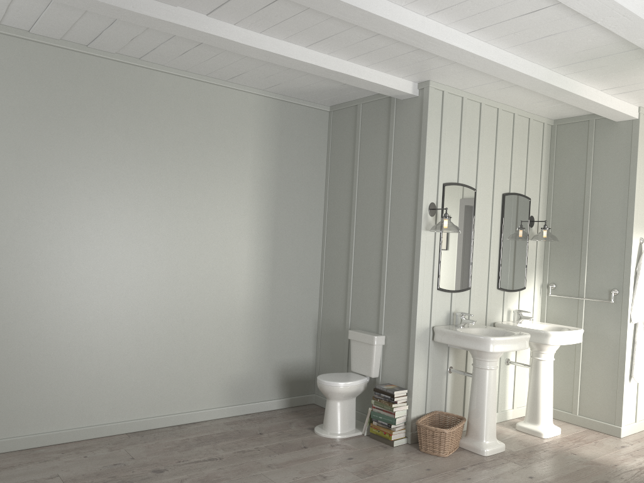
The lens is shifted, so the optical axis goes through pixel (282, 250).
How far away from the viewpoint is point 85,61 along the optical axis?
12.8ft

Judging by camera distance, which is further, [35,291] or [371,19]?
[35,291]

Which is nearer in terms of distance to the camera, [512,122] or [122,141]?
[122,141]

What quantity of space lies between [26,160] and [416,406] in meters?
3.32

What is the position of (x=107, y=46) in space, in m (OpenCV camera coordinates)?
(-1.21, -1.41, 3.84)

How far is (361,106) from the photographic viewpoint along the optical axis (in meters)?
4.84

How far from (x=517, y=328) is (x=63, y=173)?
3732mm

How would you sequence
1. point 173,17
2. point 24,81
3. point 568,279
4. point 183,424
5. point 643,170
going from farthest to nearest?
point 568,279, point 643,170, point 183,424, point 24,81, point 173,17

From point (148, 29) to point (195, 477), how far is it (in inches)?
111

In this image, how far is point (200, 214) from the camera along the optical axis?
4454mm

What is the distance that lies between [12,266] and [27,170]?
0.65m

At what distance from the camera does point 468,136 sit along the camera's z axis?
4.53 m

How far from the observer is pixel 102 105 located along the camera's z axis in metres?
3.97

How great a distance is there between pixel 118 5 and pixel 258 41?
2.90ft

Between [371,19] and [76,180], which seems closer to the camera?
[371,19]

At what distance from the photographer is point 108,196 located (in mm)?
4019

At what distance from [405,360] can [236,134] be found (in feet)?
7.48

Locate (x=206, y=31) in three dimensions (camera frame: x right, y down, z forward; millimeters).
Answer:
(-445, -1274, 3242)

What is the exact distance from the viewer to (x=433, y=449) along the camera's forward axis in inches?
159

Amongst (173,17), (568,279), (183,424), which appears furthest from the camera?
(568,279)

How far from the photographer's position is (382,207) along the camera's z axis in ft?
15.1

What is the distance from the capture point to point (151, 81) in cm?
418

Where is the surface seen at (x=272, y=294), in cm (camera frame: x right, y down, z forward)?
(-9, 39, 489)
